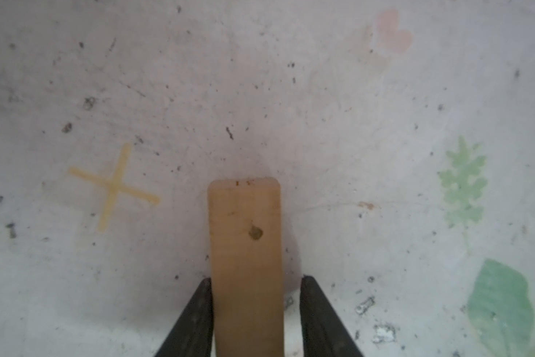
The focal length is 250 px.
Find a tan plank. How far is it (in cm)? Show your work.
Location: (242, 201)
Edges: (211, 281), (282, 278)
Span in pixels = sqrt((282 - 211)^2 + (281 - 278)^2) = 71 px
True span ≈ 2.4 cm
Distance = focal length * true span / span in pixels = 250 * 2.4 / 71 = 8.5 cm
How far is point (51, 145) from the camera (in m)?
0.09
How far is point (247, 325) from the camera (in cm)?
8.6
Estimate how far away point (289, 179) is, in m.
0.10
